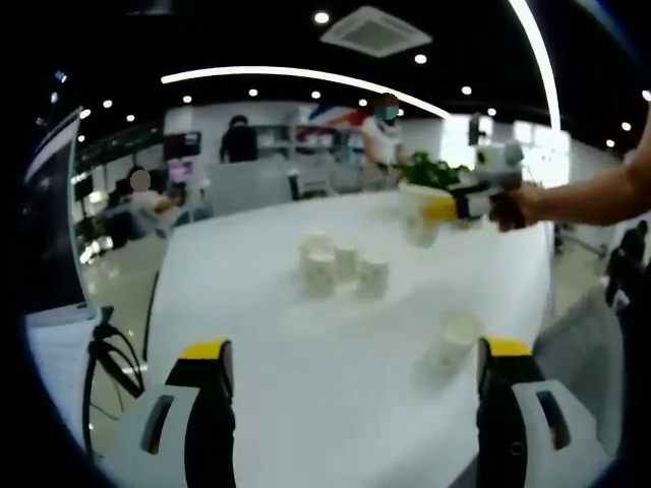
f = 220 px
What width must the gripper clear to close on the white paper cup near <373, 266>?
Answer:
56 mm wide.
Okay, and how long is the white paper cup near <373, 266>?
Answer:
Approximately 85 mm.
